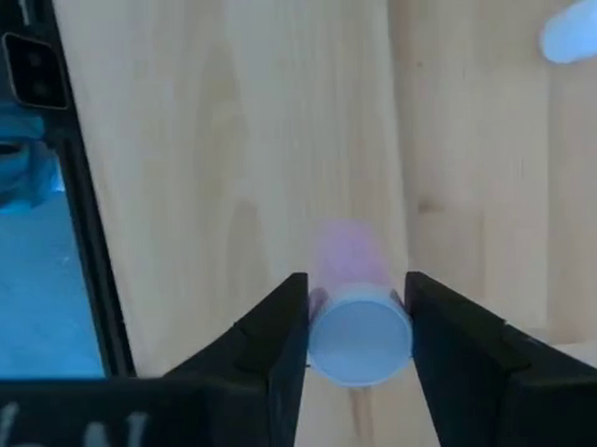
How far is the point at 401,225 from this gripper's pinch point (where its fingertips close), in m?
0.151

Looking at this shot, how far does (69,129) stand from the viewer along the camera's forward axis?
0.288 metres

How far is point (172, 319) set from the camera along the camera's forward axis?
0.284 m

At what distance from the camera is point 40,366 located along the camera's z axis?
4.463 ft

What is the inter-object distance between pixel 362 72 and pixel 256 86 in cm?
6.4

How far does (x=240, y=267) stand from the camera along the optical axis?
0.270 meters

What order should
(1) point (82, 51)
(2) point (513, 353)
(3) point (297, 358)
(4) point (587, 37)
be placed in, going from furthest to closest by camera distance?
1. (1) point (82, 51)
2. (4) point (587, 37)
3. (3) point (297, 358)
4. (2) point (513, 353)

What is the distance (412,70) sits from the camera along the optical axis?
0.273m

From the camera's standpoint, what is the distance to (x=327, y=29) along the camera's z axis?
23.3 cm

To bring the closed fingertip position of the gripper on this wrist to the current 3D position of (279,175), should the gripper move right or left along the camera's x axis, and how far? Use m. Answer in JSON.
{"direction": "left", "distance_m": 0.030}

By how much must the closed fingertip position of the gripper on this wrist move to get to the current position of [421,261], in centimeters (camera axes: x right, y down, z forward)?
(7.5, 1.1, 19.0)

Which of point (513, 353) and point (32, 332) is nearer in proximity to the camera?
point (513, 353)

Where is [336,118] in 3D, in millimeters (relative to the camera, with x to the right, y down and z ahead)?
(24, -64, 243)

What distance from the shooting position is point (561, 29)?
23.6cm

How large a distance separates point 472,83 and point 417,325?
0.753 feet

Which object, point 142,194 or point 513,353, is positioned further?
point 142,194

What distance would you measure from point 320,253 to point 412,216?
0.265 ft

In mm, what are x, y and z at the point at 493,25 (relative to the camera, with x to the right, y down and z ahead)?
(132, -134, 260)

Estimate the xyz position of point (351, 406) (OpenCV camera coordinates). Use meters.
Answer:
(0.045, 0.153, 0.331)

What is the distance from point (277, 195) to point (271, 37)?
0.094m

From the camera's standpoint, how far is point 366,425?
1.093 ft

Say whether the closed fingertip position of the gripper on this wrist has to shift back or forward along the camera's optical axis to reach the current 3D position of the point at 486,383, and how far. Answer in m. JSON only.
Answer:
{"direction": "back", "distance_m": 0.043}

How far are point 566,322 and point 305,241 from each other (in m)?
0.214

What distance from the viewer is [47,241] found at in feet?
4.126

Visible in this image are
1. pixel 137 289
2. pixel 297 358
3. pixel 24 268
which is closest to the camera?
pixel 297 358

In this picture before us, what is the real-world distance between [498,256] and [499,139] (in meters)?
0.086

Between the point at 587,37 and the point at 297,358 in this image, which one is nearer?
the point at 297,358
